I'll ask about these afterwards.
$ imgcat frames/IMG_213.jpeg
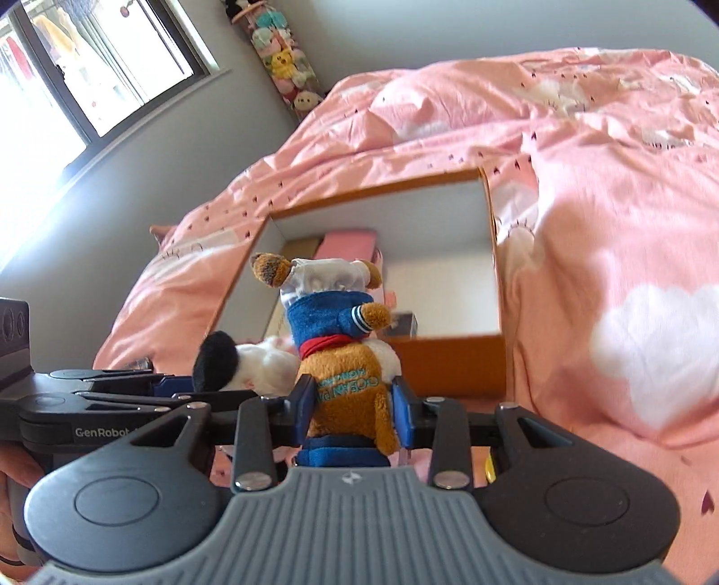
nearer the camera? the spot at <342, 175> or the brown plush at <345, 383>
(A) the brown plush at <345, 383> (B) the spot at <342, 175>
A
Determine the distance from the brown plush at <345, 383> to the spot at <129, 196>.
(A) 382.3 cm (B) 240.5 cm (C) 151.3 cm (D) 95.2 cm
C
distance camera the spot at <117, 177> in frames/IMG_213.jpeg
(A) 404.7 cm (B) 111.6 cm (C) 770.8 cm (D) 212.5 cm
B
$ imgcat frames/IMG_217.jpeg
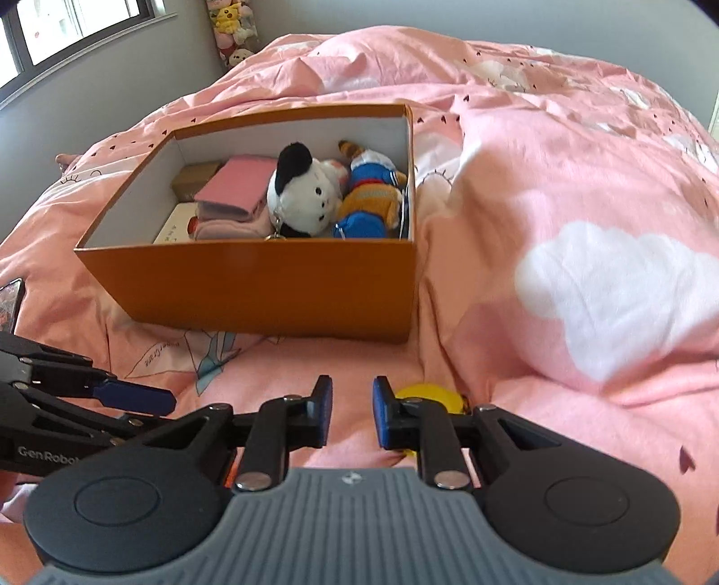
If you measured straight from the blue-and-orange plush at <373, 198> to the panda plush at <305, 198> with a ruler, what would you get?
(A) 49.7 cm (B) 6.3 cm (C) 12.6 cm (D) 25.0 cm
B
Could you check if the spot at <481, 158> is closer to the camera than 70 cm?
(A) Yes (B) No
A
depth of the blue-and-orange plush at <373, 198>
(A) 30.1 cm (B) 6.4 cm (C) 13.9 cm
A
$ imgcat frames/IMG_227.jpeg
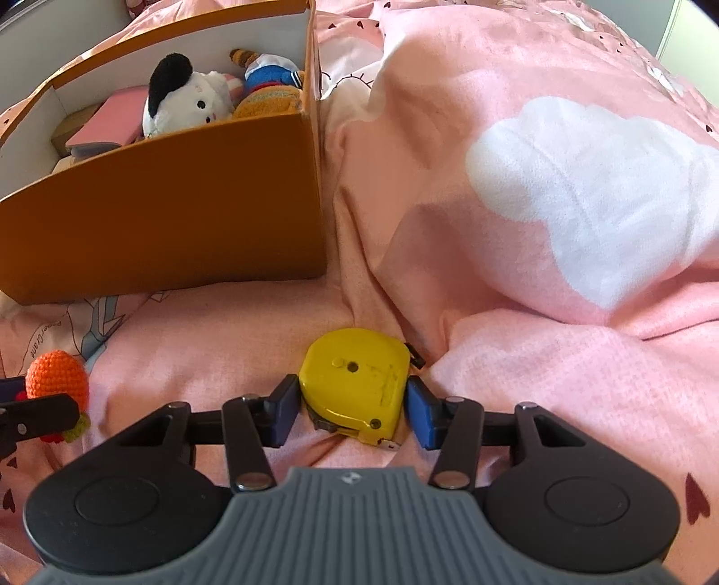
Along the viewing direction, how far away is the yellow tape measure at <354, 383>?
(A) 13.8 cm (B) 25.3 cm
A
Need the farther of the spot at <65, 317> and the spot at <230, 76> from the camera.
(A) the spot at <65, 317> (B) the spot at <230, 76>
B
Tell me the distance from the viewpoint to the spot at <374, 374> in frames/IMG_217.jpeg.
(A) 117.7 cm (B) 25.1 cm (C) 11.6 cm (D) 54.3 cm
B
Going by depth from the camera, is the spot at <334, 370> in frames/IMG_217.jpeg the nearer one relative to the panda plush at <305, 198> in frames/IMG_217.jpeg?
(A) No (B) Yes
B
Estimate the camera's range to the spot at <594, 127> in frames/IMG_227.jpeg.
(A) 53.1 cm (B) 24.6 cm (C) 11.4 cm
C
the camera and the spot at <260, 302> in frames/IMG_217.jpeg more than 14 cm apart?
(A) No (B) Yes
B
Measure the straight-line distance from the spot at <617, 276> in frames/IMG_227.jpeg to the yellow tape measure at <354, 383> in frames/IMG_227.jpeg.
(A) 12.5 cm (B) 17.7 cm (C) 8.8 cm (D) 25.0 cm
A
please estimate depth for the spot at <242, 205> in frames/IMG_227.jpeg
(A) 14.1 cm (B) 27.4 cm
A
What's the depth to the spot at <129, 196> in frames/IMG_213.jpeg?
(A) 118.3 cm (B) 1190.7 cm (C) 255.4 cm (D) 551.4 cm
A
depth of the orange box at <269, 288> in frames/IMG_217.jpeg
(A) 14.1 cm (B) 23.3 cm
B
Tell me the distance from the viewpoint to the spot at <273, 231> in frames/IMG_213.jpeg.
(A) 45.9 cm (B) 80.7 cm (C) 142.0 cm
A
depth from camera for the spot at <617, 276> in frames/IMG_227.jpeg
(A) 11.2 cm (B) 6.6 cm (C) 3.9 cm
A
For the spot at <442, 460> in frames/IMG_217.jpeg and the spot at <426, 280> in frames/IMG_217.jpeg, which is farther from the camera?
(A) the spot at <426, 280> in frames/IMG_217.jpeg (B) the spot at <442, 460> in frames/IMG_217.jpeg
A
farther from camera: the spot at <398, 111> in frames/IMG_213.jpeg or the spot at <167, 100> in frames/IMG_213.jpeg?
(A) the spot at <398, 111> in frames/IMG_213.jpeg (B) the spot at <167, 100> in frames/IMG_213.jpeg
B
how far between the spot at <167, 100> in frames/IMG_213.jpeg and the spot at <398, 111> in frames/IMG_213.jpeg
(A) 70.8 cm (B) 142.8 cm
B
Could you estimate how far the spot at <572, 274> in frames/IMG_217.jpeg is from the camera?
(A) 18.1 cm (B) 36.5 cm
A
